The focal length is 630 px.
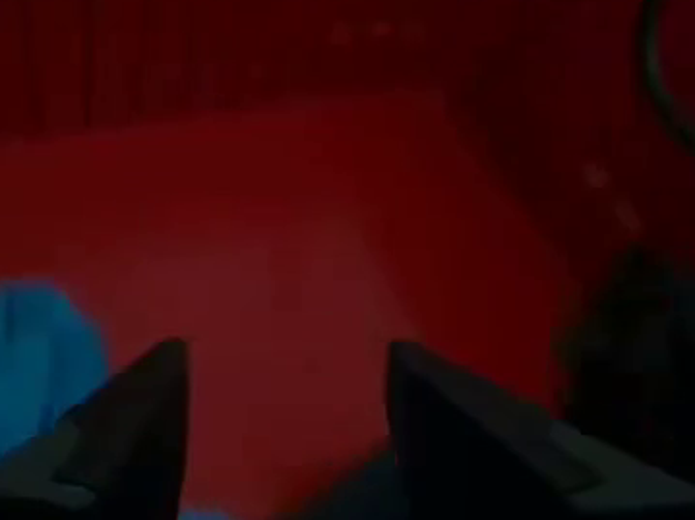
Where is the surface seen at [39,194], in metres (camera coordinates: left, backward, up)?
(0.179, -0.341, 0.039)

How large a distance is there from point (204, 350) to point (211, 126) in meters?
0.163

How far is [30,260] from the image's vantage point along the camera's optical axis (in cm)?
31.9

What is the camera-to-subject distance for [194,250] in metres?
0.357

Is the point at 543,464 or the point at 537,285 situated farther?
the point at 537,285

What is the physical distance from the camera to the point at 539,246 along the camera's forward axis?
44.5cm

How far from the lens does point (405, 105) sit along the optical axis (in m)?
0.484

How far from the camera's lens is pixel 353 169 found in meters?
0.434

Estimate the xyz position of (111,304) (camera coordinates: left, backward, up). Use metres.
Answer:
(0.127, -0.321, -0.024)

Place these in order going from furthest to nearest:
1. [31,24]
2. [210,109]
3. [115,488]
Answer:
1. [210,109]
2. [31,24]
3. [115,488]

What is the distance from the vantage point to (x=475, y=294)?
1.328ft

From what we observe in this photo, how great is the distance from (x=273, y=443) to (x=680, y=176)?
27.3 centimetres

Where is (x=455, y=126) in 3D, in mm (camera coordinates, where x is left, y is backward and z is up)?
(-78, -486, 99)

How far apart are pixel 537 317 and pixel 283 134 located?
0.663ft

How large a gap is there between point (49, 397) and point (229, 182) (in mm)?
189

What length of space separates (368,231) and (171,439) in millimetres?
328

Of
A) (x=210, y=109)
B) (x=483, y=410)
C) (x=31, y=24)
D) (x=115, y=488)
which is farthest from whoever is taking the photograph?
(x=210, y=109)

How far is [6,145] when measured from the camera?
0.350 metres

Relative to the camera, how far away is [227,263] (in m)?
0.360

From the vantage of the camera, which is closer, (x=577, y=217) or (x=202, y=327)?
(x=202, y=327)

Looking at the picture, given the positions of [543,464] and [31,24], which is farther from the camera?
[31,24]

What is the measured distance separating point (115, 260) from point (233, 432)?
11.6 centimetres

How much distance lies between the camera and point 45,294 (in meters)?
0.279
